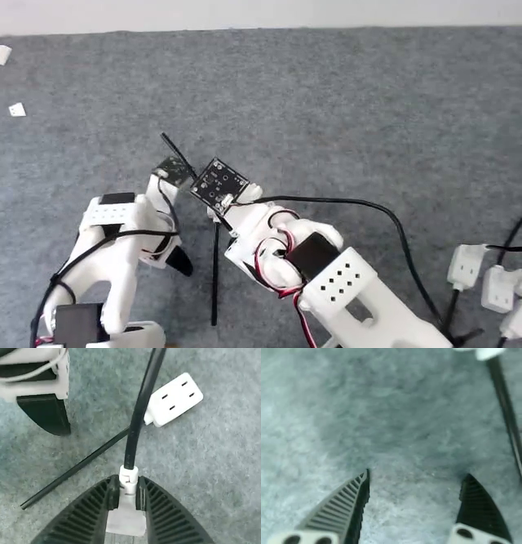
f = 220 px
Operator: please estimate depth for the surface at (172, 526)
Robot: 90 mm or so.
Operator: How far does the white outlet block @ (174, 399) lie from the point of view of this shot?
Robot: I'd say 203 mm.
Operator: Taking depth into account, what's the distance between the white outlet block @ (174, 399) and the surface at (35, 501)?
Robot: ~156 mm
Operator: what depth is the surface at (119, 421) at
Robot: Depth: 216 mm.
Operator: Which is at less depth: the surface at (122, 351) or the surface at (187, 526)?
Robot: The nearer one is the surface at (187, 526).
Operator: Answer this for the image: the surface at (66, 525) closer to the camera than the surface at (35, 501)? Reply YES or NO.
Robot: YES
